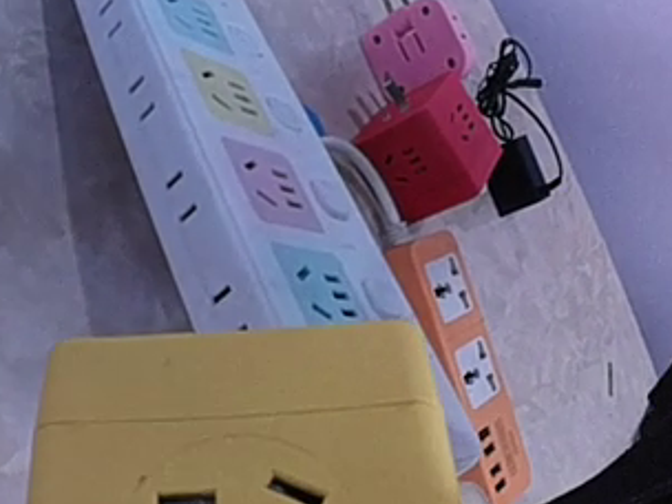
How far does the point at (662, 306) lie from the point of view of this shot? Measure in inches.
29.4
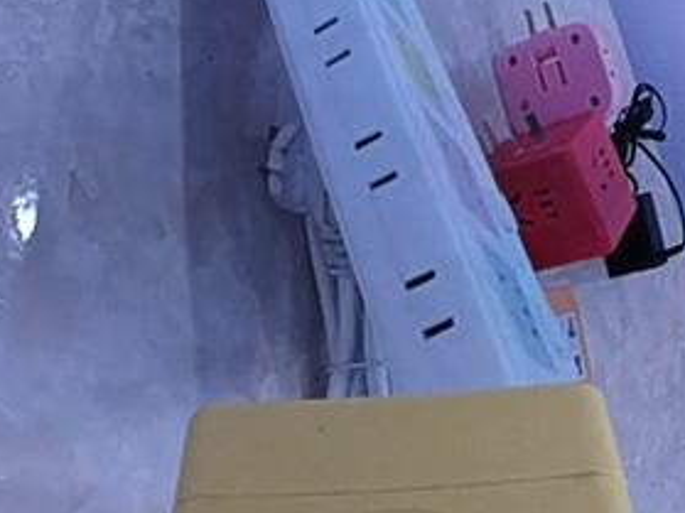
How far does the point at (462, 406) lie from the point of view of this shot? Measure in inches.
4.4
